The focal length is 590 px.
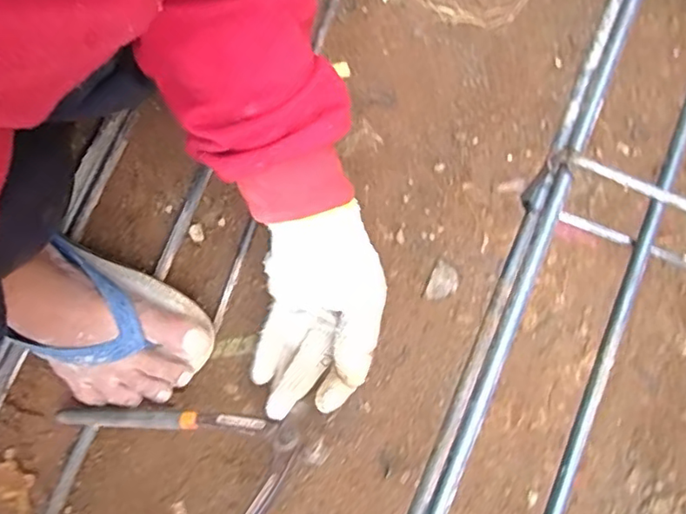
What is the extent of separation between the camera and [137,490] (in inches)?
18.68

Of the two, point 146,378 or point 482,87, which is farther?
point 482,87

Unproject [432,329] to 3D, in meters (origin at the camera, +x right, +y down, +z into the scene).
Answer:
(0.076, 0.061, 0.491)

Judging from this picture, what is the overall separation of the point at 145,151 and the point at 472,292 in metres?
0.313

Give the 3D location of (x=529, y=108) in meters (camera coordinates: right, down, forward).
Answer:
(0.169, -0.134, 0.522)

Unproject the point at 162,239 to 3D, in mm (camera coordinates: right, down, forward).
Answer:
(-157, -15, 518)

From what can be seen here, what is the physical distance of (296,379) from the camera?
41.9cm

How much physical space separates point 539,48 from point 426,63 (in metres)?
0.107

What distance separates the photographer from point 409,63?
21.16 inches

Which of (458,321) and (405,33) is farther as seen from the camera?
(405,33)

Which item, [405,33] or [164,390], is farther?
[405,33]

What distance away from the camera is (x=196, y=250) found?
512 mm

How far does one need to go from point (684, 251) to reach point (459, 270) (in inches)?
7.61

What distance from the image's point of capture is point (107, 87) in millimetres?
354

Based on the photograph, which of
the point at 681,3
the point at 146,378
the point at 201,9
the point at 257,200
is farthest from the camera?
the point at 681,3

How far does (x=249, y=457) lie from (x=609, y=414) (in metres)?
0.296

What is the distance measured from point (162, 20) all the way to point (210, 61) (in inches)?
1.21

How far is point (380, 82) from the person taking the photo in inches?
21.01

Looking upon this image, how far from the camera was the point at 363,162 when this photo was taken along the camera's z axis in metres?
0.518

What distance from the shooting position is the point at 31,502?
47.5cm

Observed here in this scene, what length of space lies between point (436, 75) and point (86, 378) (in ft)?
1.291

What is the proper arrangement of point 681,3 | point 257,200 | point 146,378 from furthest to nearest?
point 681,3
point 146,378
point 257,200

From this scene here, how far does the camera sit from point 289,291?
425 mm
